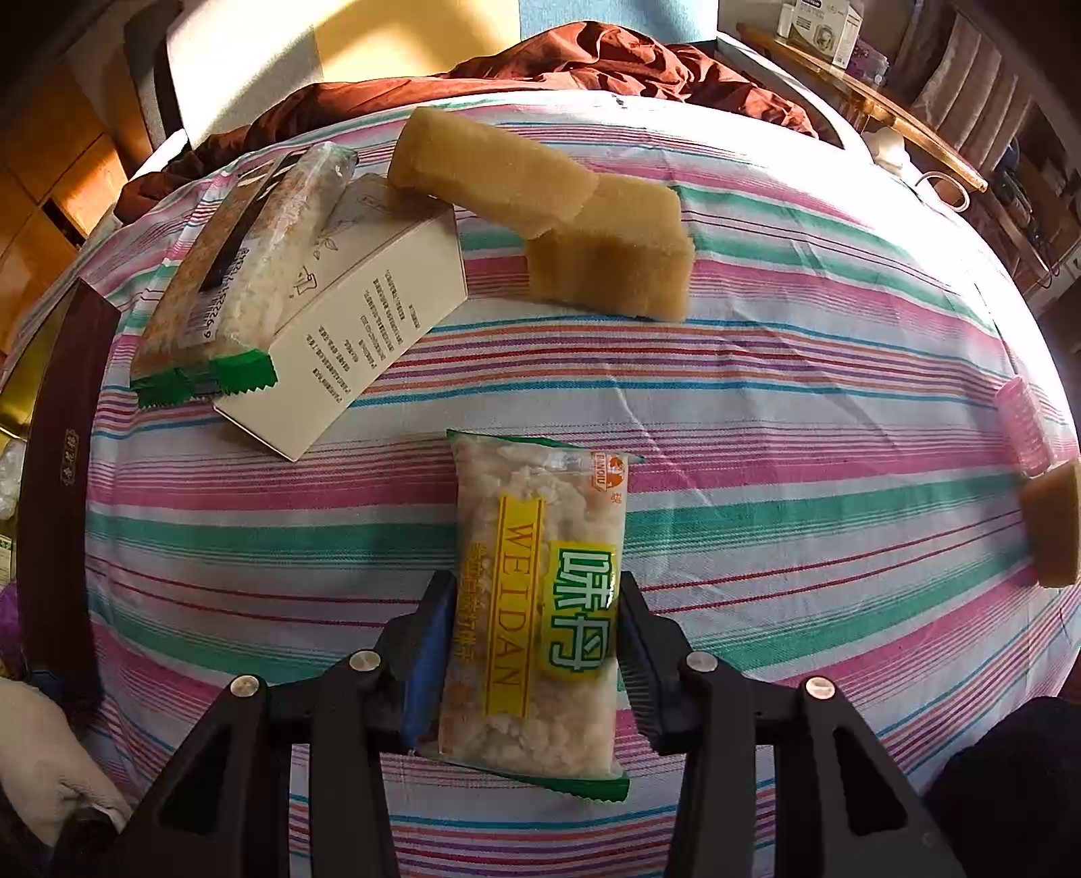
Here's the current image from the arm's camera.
(1) With the gripper opened to 1 inch, will the yellow label at (512, 626) fit between the fingers? Write 1 for yes and 0 for no.
Solution: 1
(2) I'm wondering whether the snack packet at (542, 510) is less wide than 0.7 inches. Write 1 for yes and 0 for no.
Solution: 0
(3) In three-dimensional space, how far apart are the sponge at (512, 181) and the white carton at (384, 272)?
Solution: approx 1.9 inches
(4) What's the depth of the snack packet at (542, 510) in this frame?
Solution: It's roughly 4.3 inches from the lens.
